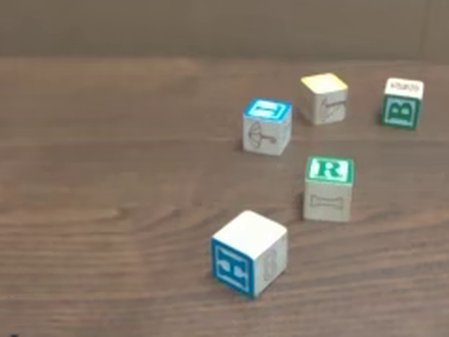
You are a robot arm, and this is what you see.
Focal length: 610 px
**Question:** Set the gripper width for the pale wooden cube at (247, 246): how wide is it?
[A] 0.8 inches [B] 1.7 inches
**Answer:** [B]

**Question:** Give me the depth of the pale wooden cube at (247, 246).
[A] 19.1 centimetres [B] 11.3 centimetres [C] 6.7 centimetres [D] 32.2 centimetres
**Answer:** [D]

